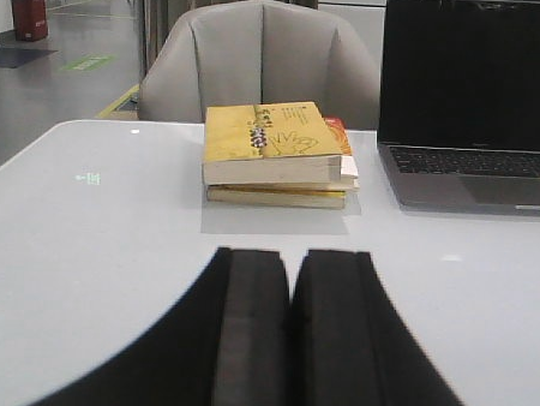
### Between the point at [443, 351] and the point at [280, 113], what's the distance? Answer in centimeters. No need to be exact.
40 cm

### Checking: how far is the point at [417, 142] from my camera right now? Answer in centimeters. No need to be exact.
82 cm

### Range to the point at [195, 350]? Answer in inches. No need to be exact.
3 in

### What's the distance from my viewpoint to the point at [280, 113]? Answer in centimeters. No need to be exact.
74 cm

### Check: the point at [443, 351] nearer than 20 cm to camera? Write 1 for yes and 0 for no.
0

